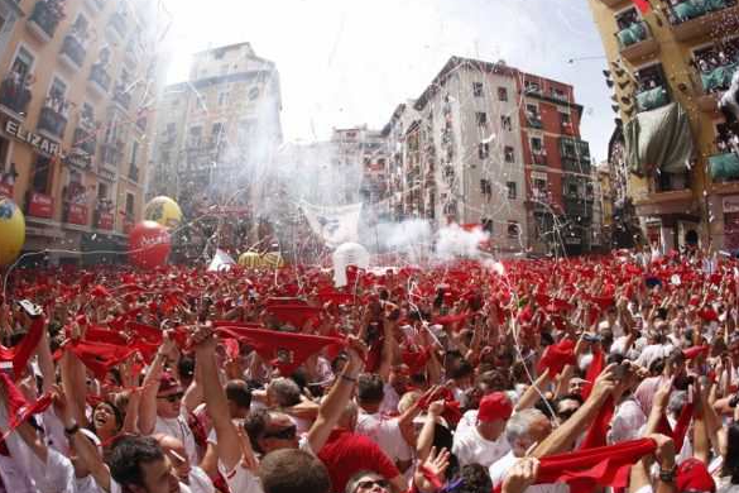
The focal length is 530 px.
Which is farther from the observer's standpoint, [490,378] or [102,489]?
[490,378]

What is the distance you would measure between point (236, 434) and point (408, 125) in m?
39.9

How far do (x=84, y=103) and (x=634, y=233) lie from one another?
3089 centimetres

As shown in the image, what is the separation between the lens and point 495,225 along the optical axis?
1418 inches

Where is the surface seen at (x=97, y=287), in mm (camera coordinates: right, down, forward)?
(-4063, 613, 7883)

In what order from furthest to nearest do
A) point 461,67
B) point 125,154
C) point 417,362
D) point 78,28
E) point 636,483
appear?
point 461,67 → point 125,154 → point 78,28 → point 417,362 → point 636,483

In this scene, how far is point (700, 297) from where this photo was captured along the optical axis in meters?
9.80

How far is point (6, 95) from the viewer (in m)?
8.39

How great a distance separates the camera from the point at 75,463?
280 cm

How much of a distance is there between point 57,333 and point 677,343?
7542mm

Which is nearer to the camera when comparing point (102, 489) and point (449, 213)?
point (102, 489)

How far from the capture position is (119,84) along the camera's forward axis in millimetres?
11688

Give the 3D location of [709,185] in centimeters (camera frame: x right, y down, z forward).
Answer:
(1314, -237, 2078)

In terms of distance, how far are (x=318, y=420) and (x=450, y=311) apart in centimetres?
649

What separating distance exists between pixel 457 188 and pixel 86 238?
78.0ft

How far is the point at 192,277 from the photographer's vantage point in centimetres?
1480

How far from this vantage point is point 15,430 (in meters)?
2.81

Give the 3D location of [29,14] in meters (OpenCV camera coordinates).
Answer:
(-5.19, -3.54, 8.02)

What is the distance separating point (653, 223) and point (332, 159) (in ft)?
69.6

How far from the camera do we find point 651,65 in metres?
22.3

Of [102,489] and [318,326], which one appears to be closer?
[102,489]

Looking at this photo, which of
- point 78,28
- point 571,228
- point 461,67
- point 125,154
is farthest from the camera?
point 571,228

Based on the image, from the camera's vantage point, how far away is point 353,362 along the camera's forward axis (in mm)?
2877
